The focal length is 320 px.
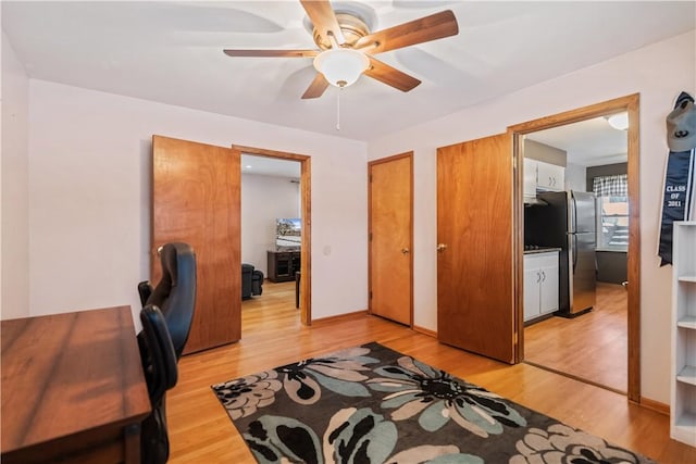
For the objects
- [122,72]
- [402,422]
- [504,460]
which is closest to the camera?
[504,460]

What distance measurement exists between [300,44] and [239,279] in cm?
232

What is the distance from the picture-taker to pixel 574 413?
204 cm

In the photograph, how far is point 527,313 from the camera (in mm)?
3758

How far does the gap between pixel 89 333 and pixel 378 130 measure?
3.44 metres

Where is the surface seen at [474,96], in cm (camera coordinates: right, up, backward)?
(115, 123, -287)

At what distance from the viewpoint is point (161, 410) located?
3.55 feet

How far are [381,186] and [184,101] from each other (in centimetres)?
244

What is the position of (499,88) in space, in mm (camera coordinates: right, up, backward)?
(1295, 1226, -2709)

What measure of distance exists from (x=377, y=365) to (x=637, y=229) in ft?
7.03

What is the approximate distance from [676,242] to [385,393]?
6.58ft

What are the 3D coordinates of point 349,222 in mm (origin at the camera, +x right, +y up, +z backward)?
(22, 132, -4293)

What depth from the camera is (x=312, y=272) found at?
13.1 ft

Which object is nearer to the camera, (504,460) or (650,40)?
(504,460)

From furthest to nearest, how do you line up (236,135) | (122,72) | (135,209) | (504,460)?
(236,135) → (135,209) → (122,72) → (504,460)

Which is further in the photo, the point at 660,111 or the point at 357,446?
the point at 660,111

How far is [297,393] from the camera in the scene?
2273mm

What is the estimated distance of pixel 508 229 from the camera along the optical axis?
2789mm

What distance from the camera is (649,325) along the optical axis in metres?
2.10

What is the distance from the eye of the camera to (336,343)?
3289 millimetres

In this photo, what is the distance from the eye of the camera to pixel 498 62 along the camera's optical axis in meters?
2.27

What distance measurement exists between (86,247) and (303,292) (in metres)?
2.19

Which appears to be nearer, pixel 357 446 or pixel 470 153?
pixel 357 446
